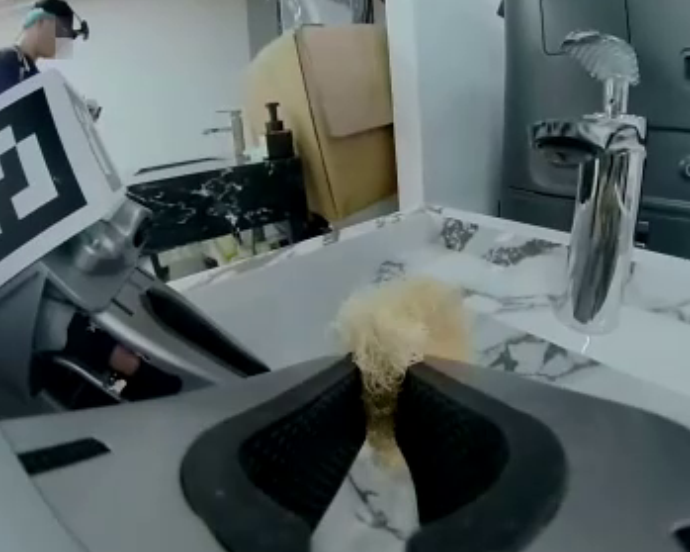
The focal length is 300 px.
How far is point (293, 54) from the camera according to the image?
1.823ft

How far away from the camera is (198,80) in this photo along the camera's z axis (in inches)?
101.75

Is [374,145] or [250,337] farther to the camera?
[374,145]

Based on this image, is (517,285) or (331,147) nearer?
(517,285)

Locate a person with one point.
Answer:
(38, 40)

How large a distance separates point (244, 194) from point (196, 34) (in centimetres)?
316.8

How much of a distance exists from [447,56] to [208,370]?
2.625ft

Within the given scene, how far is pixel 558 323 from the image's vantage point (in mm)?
194

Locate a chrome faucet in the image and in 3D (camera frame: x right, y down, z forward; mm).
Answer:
(605,188), at (160, -46, 138)

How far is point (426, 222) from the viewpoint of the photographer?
1.120ft

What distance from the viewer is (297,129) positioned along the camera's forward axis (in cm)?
68.5

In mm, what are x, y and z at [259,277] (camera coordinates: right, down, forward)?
(-71, 3, 251)

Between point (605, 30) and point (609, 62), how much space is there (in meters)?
0.44

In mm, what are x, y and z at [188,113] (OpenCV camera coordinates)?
(-1702, -1619, 2682)

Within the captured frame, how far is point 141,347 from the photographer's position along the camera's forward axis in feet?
0.36

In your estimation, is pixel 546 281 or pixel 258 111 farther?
pixel 258 111

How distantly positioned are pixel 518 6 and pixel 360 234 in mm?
587

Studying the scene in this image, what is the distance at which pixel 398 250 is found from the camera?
0.33 metres

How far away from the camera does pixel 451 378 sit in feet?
0.29
